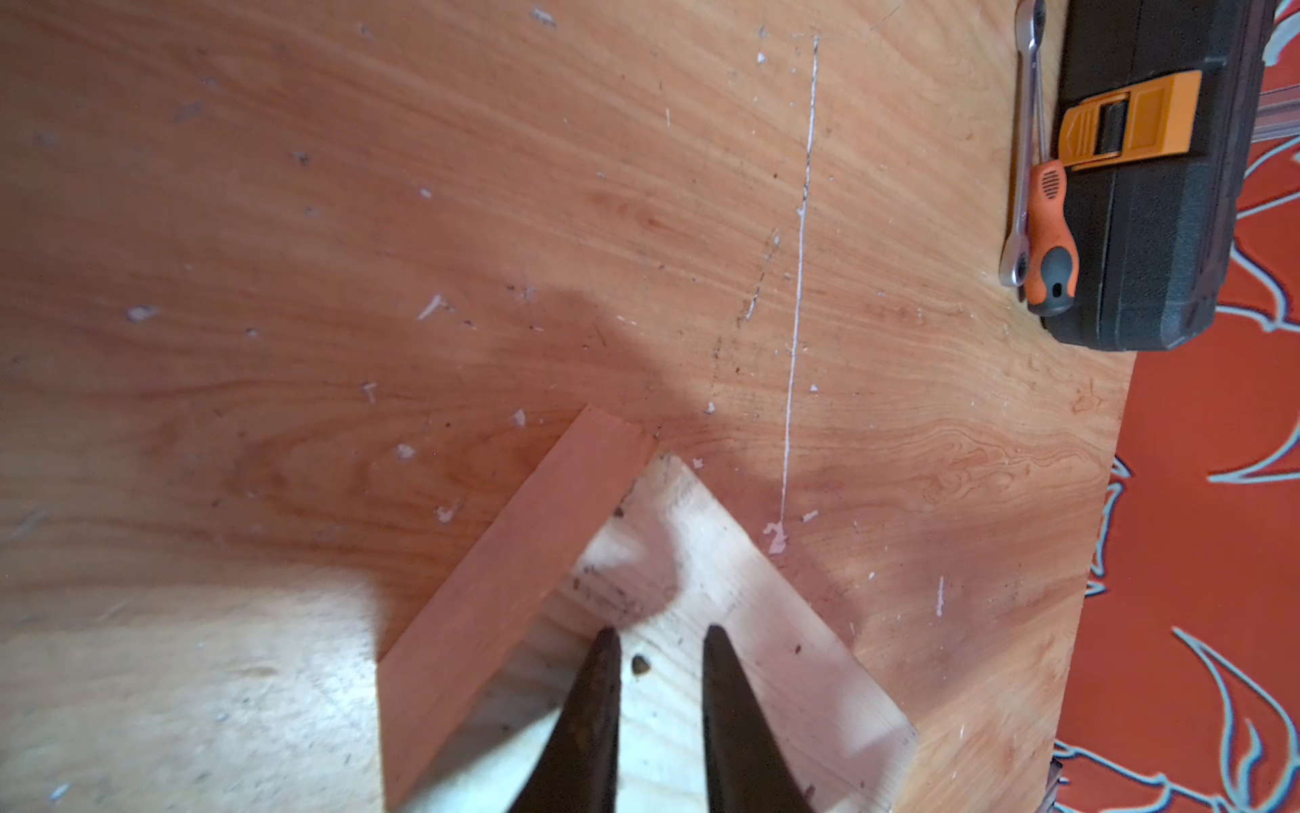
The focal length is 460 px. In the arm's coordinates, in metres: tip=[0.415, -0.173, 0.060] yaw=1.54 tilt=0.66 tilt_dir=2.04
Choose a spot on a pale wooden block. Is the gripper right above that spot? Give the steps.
Pale wooden block: at (739, 555)
Going straight down, the gripper lands at: (645, 637)
Error right in the picture ≈ 0.027 m
Error up in the picture ≈ 0.010 m
Picture right, in the arm's axes = (cos(yaw), sin(yaw)) = (cos(1.54), sin(1.54)) = (0.031, 1.000)
Picture up, in the arm's axes = (-sin(yaw), cos(yaw)) = (-1.000, 0.031)
Move = error right × picture right + error up × picture up = 0.027 × (0.031, 1.000) + 0.010 × (-1.000, 0.031) = (-0.009, 0.027) m
New position = tip + move = (0.415, -0.173) + (-0.009, 0.027) = (0.406, -0.146) m
Length of the move = √((-0.009)² + 0.027²) = 0.028 m
Lined up (within 0.02 m)? 0.028 ≥ 0.02, so no
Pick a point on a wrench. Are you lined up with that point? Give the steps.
Wrench: at (1024, 141)
Going straight down, the gripper lands at: (645, 637)
Error right in the picture ≈ 0.278 m
Error up in the picture ≈ 0.152 m
Picture right, in the arm's axes = (cos(yaw), sin(yaw)) = (cos(1.54), sin(1.54)) = (0.031, 1.000)
Picture up, in the arm's axes = (-sin(yaw), cos(yaw)) = (-1.000, 0.031)
Move = error right × picture right + error up × picture up = 0.278 × (0.031, 1.000) + 0.152 × (-1.000, 0.031) = (-0.143, 0.283) m
New position = tip + move = (0.415, -0.173) + (-0.143, 0.283) = (0.272, 0.110) m
Length of the move = √((-0.143)² + 0.283²) = 0.317 m
Lined up (within 0.02 m)? 0.317 ≥ 0.02, so no
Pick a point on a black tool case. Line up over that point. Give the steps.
Black tool case: at (1139, 211)
Going straight down, the gripper lands at: (645, 637)
Error right in the picture ≈ 0.339 m
Error up in the picture ≈ 0.116 m
Picture right, in the arm's axes = (cos(yaw), sin(yaw)) = (cos(1.54), sin(1.54)) = (0.031, 1.000)
Picture up, in the arm's axes = (-sin(yaw), cos(yaw)) = (-1.000, 0.031)
Move = error right × picture right + error up × picture up = 0.339 × (0.031, 1.000) + 0.116 × (-1.000, 0.031) = (-0.105, 0.343) m
New position = tip + move = (0.415, -0.173) + (-0.105, 0.343) = (0.310, 0.170) m
Length of the move = √((-0.105)² + 0.343²) = 0.359 m
Lined up before moving (within 0.02 m)? 0.359 ≥ 0.02, so no
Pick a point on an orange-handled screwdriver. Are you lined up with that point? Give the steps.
Orange-handled screwdriver: at (1049, 233)
Going straight down, the gripper lands at: (645, 637)
Error right in the picture ≈ 0.296 m
Error up in the picture ≈ 0.105 m
Picture right, in the arm's axes = (cos(yaw), sin(yaw)) = (cos(1.54), sin(1.54)) = (0.031, 1.000)
Picture up, in the arm's axes = (-sin(yaw), cos(yaw)) = (-1.000, 0.031)
Move = error right × picture right + error up × picture up = 0.296 × (0.031, 1.000) + 0.105 × (-1.000, 0.031) = (-0.096, 0.299) m
New position = tip + move = (0.415, -0.173) + (-0.096, 0.299) = (0.319, 0.126) m
Length of the move = √((-0.096)² + 0.299²) = 0.314 m
Lined up (within 0.02 m)? 0.314 ≥ 0.02, so no
